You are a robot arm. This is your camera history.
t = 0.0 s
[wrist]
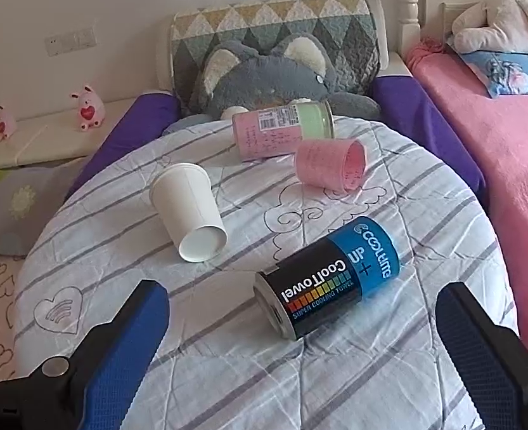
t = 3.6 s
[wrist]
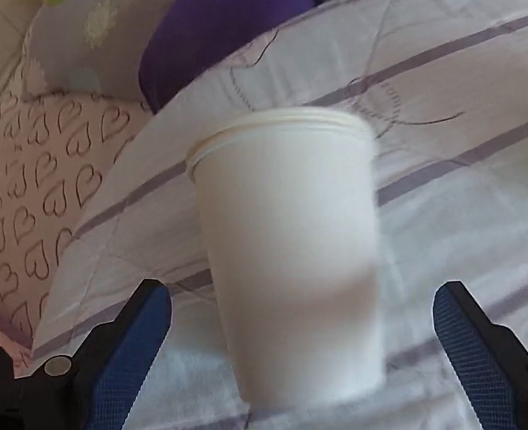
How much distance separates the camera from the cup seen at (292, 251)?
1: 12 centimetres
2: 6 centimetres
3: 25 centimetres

1

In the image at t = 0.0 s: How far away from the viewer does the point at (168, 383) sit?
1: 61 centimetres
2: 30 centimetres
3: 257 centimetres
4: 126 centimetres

2

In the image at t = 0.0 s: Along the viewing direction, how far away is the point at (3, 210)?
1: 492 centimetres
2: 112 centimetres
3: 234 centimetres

2

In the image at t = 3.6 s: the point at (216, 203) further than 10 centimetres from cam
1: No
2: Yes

2

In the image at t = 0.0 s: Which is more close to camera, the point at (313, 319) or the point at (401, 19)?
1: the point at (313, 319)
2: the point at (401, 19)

1

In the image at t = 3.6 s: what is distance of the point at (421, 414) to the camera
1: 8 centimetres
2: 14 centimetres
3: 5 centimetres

2

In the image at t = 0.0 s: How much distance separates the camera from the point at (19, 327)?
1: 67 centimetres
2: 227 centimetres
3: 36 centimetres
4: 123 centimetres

3

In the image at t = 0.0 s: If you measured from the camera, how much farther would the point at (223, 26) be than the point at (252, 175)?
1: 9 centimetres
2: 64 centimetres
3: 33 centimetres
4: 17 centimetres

2

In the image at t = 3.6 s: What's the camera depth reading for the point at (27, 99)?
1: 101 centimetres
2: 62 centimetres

1

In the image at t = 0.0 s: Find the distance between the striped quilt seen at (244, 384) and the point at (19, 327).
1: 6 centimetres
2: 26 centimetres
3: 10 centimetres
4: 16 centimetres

2

